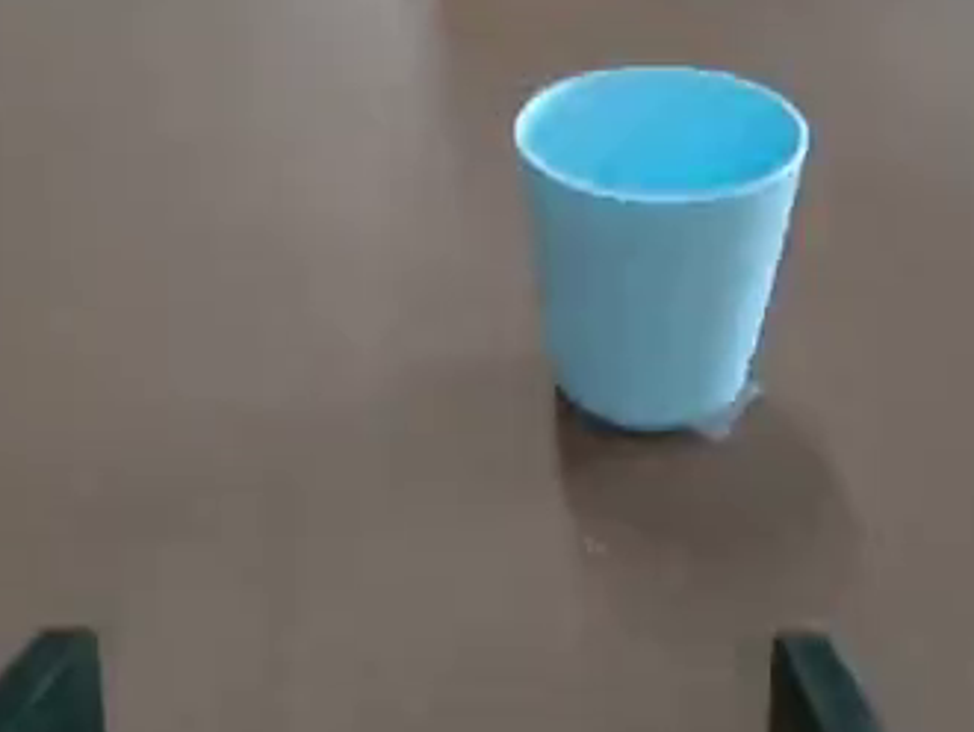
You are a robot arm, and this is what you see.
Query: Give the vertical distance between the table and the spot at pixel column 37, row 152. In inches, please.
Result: It's 0.0 in up.
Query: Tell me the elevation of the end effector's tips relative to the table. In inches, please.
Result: The tips are 3.6 in up.
